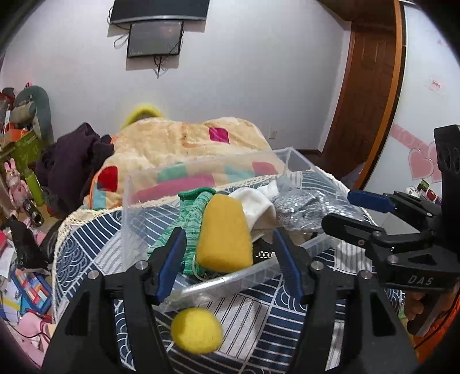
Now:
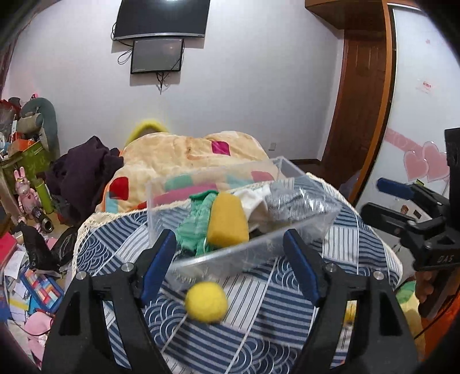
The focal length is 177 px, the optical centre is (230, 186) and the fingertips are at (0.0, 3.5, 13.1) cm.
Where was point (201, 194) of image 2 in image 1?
[193, 192]
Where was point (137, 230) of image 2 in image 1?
[118, 233]
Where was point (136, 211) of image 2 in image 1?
[119, 209]
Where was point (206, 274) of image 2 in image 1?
[197, 293]
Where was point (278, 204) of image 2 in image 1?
[290, 211]
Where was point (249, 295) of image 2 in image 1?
[248, 320]
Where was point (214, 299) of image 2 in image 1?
[206, 329]
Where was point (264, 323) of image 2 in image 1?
[265, 351]
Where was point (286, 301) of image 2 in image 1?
[293, 325]
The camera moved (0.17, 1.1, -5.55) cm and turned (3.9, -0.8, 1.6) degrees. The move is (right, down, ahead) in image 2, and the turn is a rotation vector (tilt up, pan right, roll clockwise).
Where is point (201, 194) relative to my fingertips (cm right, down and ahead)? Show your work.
Same point in image 1: (193, 192)
Lens distortion: small
With the camera's turn undone = (193, 192) rotated by (-3.9, 0.8, -1.6) degrees = (196, 205)
Disparity in y = 205 - 194 = 11 px
Pixels from centre = 205 - 186 = 19 px
Depth = (focal length * move down - pixels from centre * move ahead) / disparity = (177 * 1.1 - 19 * (-5.55)) / 11 = (194.7 - (-105.45)) / 11 = 300.15 / 11 = 27.3 cm
Right of the camera: about -4.4 cm
Down from the camera: about 1.4 cm
From the fingertips = (right, down, depth) - fingertips = (-4.4, 1.4, 27.3) - (0.0, 3.5, 13.1) = (-4.4, -2.1, 14.2) cm
If I closed now, would that point be between the fingertips? no
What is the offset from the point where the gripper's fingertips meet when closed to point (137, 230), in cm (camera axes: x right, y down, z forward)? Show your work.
Same point in image 1: (118, 233)
Lens distortion: too large to triangulate
Depth: about 26.2 cm
Right of the camera: about -15.7 cm
Down from the camera: about 7.5 cm
From the fingertips = (right, down, depth) - fingertips = (-15.7, 7.5, 26.2) - (0.0, 3.5, 13.1) = (-15.7, 4.0, 13.1) cm
If I closed now, would that point be between the fingertips? no
